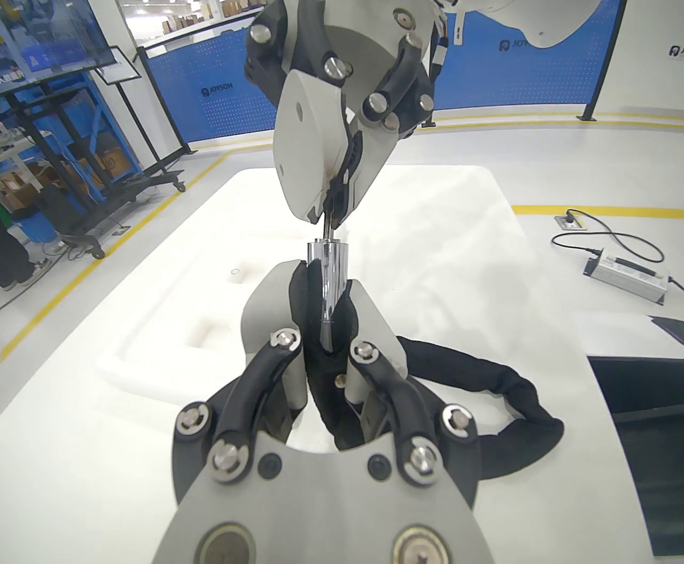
distant one of the surface at (172, 154), the surface at (488, 126) - The surface at (172, 154).
distance camera to the surface at (205, 194) - 225.6 cm.
measured depth of the surface at (306, 224) - 37.9 cm.
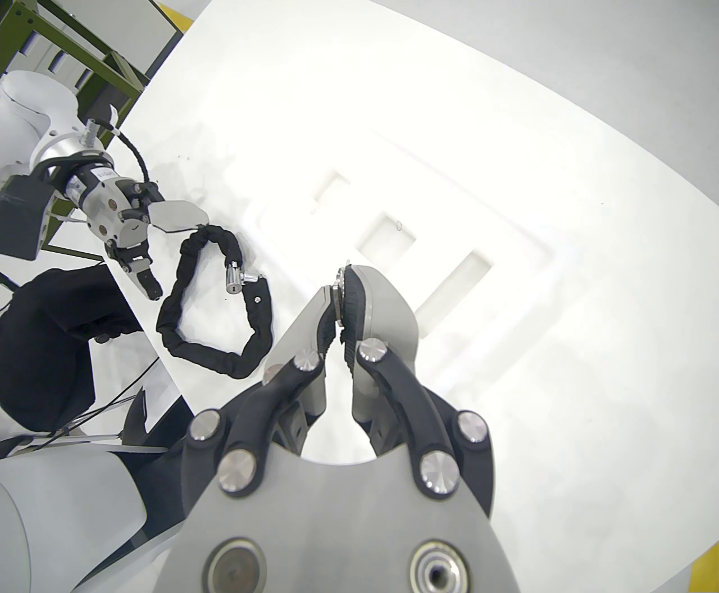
distant one of the surface at (92, 200), the surface at (506, 232) - The surface at (92, 200).
distance camera to the surface at (567, 165) - 24.8 cm.
measured depth of the surface at (158, 20) - 144.5 cm.
